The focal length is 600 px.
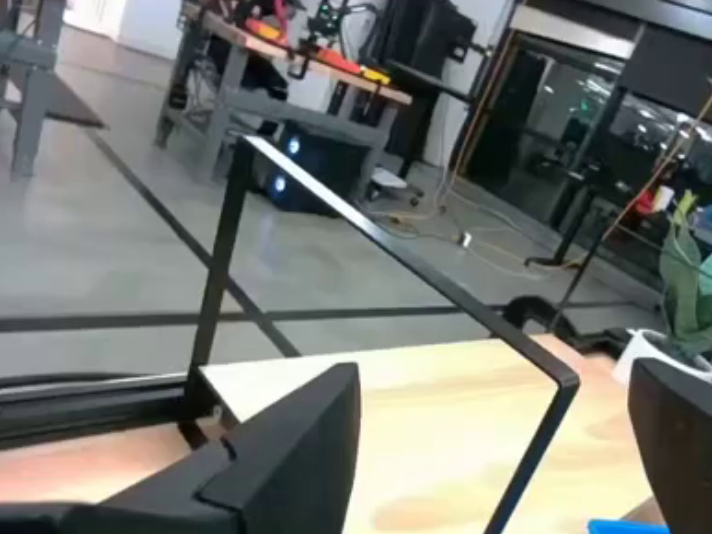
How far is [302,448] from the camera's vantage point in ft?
0.246

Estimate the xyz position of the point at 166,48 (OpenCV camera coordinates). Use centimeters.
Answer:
(-121.1, -141.6, 410.4)

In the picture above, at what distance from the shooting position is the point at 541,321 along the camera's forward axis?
72.2 centimetres

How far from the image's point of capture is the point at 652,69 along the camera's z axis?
340.8cm

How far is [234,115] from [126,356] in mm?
1618

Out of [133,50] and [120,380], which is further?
[133,50]

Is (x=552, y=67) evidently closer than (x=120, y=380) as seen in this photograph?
No

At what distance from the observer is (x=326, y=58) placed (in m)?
2.841

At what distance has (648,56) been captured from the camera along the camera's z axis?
341.6 cm

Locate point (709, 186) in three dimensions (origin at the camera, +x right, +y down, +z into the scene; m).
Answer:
(2.084, -0.478, 3.274)

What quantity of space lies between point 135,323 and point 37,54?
46.32 inches

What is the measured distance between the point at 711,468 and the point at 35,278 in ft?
6.569

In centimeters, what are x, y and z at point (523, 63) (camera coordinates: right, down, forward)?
(110.5, -134.1, 383.9)

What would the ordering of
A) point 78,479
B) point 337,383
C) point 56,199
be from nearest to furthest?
point 337,383, point 78,479, point 56,199

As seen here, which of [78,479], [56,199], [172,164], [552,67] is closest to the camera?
[78,479]

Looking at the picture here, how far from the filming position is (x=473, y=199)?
13.450ft

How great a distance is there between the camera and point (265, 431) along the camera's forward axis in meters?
0.078

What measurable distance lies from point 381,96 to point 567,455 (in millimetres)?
2873

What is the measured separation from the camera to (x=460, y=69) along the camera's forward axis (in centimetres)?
367.0

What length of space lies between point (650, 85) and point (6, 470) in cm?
386.5

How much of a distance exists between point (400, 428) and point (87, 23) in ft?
14.007

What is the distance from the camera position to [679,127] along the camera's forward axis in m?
3.333

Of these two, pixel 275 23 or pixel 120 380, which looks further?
pixel 275 23
